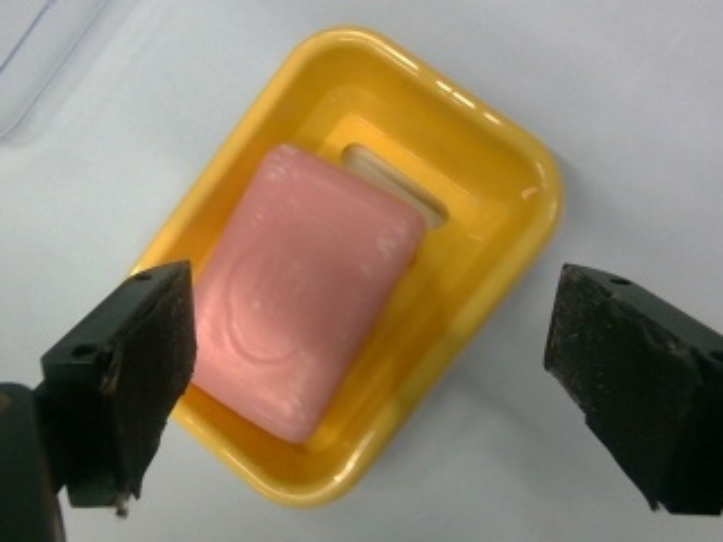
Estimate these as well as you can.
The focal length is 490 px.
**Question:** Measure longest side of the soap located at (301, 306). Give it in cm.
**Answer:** 9.4

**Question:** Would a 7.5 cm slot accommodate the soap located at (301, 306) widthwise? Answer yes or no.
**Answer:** Yes

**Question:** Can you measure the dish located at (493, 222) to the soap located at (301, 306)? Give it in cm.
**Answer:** 6.8

